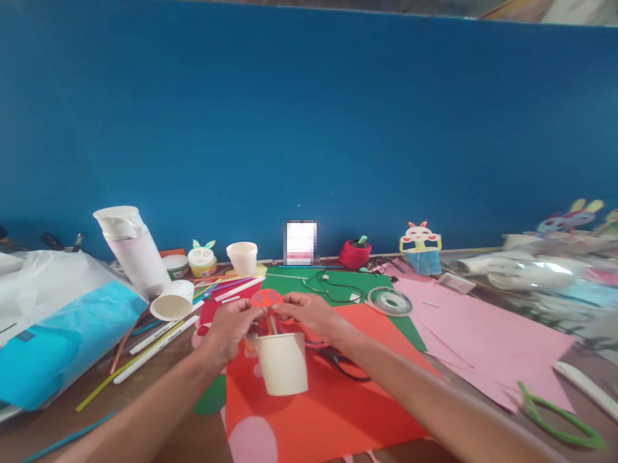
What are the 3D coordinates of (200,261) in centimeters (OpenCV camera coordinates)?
(-24.9, 9.5, 42.6)

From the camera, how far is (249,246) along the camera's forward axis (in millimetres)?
455

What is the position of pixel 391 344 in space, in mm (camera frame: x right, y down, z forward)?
(128, 246, 364)

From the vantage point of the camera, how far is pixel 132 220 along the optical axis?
25.6 centimetres

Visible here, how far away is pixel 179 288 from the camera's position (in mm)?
360

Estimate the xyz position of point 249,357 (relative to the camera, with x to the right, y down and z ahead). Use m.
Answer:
(-0.088, 0.249, 0.286)

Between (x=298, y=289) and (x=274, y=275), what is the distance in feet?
0.243

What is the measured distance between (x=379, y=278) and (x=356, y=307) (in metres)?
0.132

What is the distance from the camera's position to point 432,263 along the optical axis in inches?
20.62

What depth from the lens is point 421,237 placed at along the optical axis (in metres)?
0.563

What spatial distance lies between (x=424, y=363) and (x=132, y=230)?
51.5cm

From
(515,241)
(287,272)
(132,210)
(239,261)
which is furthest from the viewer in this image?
(515,241)

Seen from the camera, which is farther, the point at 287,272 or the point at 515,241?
the point at 515,241

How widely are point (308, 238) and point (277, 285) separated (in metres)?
0.164

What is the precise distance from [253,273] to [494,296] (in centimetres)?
51.7

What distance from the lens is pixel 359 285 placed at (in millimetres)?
486

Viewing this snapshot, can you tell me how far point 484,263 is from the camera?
0.543 m

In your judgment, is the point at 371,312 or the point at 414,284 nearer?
the point at 371,312

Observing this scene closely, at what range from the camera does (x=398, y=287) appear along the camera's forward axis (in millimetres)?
505

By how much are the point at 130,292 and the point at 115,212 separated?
0.182m

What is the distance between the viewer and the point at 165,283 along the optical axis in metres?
0.365

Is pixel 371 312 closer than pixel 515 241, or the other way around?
pixel 371 312

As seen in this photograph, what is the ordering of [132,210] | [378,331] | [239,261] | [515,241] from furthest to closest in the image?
[515,241], [239,261], [378,331], [132,210]
